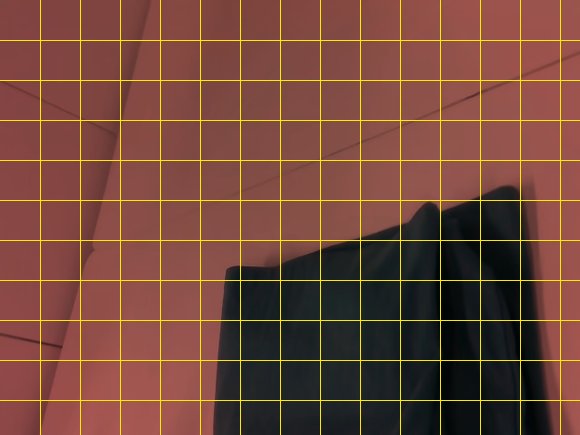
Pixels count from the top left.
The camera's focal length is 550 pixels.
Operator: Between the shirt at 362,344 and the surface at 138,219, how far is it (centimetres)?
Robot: About 48.6 cm
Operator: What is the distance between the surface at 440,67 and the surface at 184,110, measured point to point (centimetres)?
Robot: About 45.3 cm
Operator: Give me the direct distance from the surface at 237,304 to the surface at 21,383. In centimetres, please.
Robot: About 48.6 cm
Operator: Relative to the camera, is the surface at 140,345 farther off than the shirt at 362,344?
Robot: Yes
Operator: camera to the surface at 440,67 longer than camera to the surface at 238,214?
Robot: No
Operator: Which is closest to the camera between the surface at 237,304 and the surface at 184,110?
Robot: The surface at 237,304
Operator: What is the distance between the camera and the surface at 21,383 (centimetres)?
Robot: About 83.2 cm
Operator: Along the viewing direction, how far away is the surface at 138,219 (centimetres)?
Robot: About 79.6 cm
